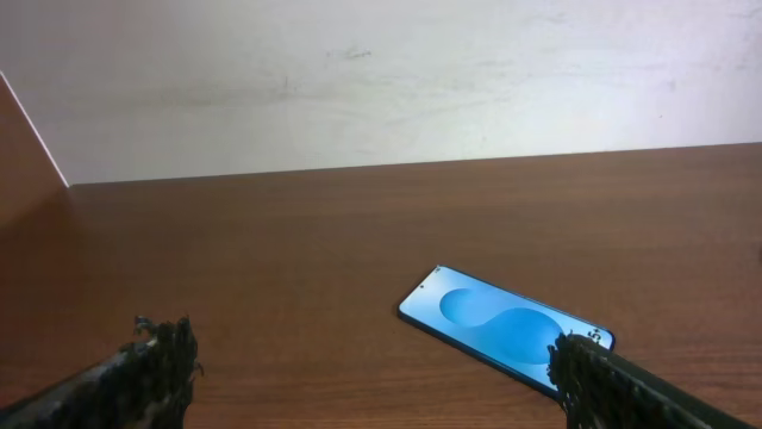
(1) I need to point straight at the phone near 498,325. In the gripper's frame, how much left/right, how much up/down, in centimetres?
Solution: right: 9.7 cm, down: 15.0 cm
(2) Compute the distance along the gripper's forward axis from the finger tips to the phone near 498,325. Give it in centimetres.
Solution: about 17.6 cm
